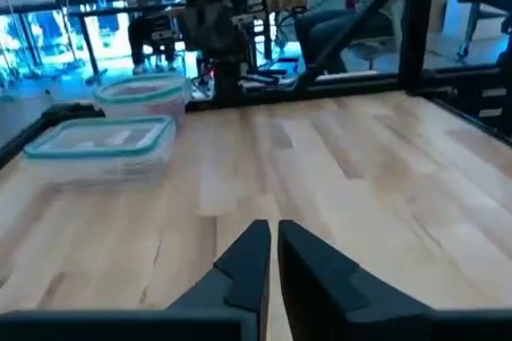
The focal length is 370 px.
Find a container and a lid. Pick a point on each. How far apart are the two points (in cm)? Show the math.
Container: at (145, 94), depth ≈ 68.2 cm
Lid: at (87, 137), depth ≈ 54.8 cm
Difference across the image ≈ 10.7 cm
Depth difference = 68.2 - 54.8 = 13.4 cm
Distance = √(difference across the image² + depth difference²) = √(10.7² + 13.4²) = 17.1 cm
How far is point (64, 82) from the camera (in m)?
3.723
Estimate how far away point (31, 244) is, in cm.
39.3
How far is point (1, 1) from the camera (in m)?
3.464
